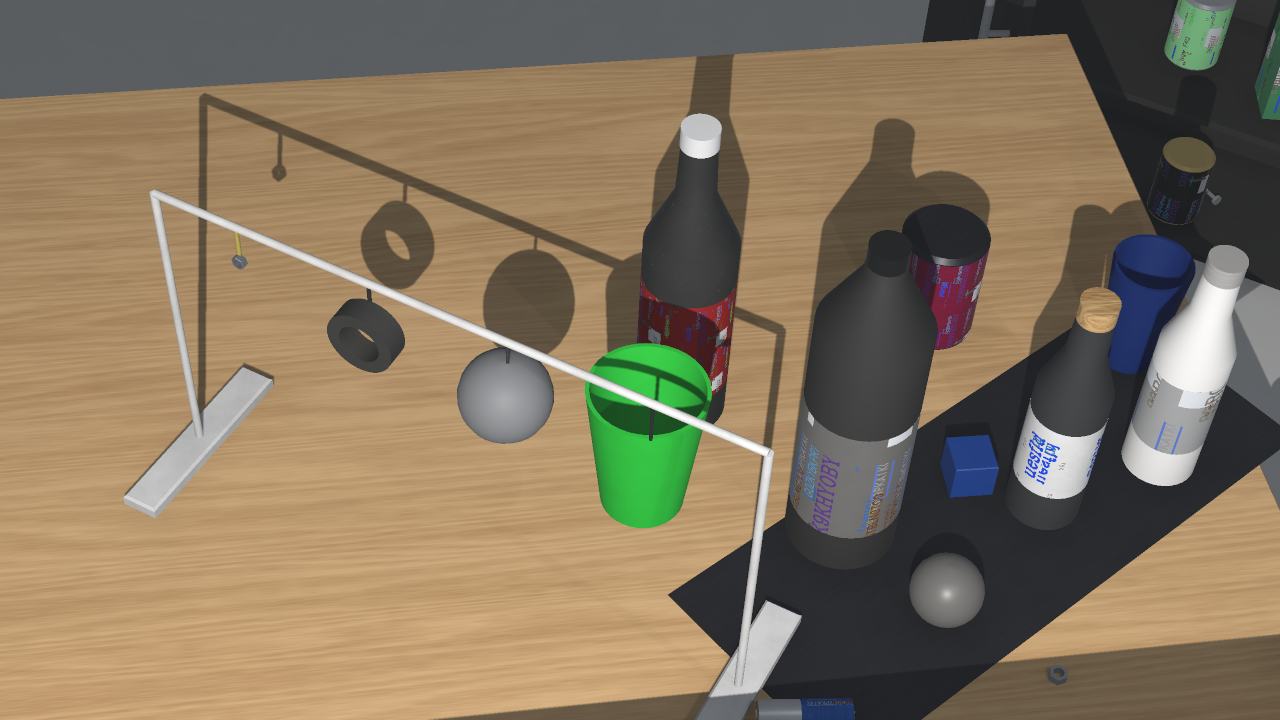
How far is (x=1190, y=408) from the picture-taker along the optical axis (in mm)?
1582

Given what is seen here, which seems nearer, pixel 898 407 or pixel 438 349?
pixel 898 407

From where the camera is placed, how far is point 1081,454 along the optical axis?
1551 millimetres

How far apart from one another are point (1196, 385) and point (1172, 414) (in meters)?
0.039

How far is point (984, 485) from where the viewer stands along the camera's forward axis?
5.345 feet

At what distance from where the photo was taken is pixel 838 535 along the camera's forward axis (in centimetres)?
155.3

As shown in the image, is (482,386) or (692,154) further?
(692,154)

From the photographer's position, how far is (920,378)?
1.440 metres

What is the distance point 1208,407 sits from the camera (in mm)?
1586

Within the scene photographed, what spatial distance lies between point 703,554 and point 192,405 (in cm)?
42.0

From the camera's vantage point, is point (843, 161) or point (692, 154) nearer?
point (692, 154)

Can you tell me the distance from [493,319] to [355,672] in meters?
0.374

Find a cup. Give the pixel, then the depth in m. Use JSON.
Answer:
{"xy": [636, 461], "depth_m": 1.372}

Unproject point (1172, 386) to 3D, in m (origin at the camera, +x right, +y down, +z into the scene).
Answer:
(0.413, 0.021, 1.573)

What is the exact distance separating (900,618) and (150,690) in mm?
564

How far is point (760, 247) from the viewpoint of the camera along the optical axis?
5.982ft

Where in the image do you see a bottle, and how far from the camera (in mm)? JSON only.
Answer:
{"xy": [1187, 376], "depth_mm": 1558}

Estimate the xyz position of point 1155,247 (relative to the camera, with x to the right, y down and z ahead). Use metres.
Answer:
(0.432, -0.094, 1.698)

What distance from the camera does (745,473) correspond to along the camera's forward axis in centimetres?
164.6
